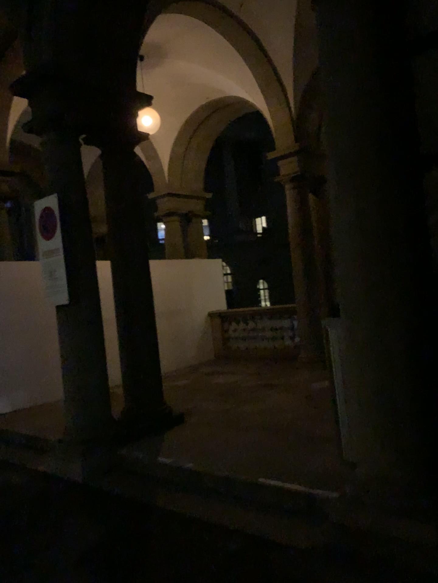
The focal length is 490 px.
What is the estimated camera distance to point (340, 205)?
8.60 ft

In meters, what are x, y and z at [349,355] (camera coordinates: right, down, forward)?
(0.71, 0.38, 2.66)

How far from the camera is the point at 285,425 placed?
4.48 metres

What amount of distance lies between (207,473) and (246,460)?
315 mm

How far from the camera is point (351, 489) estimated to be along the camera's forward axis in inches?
104

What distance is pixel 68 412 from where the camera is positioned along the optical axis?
4.49 m

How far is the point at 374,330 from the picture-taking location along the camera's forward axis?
2.56 m

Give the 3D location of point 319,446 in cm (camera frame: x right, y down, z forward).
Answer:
(81, 128, 388)

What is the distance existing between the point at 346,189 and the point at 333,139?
1.01ft

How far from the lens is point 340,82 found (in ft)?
8.56

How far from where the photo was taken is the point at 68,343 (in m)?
4.51

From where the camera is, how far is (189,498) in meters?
3.55

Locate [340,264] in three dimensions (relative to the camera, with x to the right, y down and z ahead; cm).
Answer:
(66, -11, 263)

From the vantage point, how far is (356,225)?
101 inches
